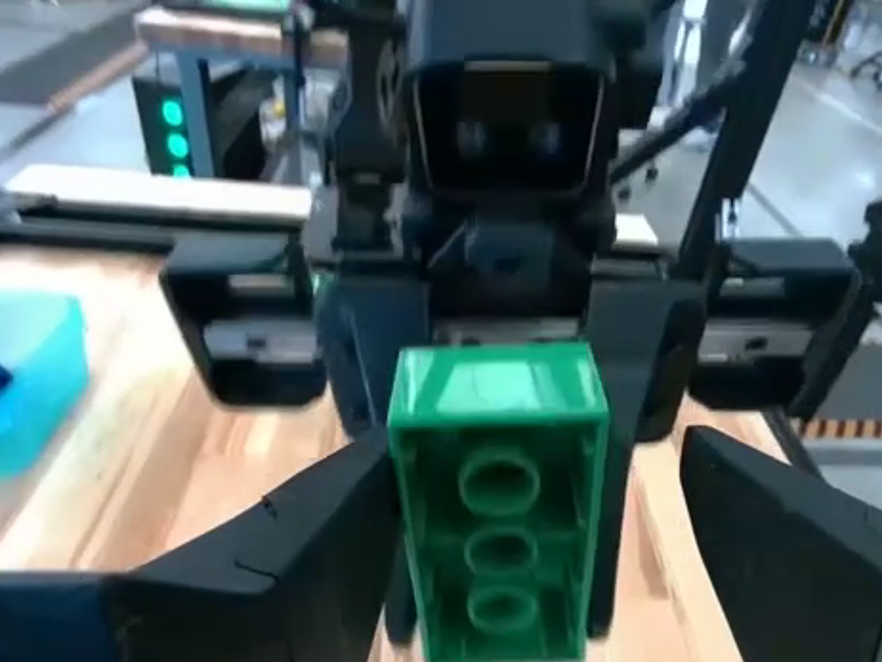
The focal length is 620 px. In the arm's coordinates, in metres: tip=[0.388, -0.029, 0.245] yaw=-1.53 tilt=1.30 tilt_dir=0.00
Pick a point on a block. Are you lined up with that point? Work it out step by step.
Block: pixel (499, 504)
Going straight down, the gripper lands at: (556, 457)
Gap right in the picture ~ -0.011 m
Gap up in the picture ~ -0.014 m
Picture right, in the arm's axes = (cos(yaw), sin(yaw)) = (cos(-1.53), sin(-1.53)) = (0.041, -0.999)
Picture up, in the arm's axes = (-sin(yaw), cos(yaw)) = (0.999, 0.041)
Move = gap right * picture right + gap up * picture up = -0.011 * (0.041, -0.999) + (-0.014) * (0.999, 0.041) = (-0.014, 0.010) m
Target = tip + move = (0.388, -0.029) + (-0.014, 0.010) = (0.374, -0.019) m
Length of the move = sqrt((-0.014)**2 + 0.010**2) = 0.017 m
Lined up (within 0.02 m)? 0.017 < 0.02, so yes
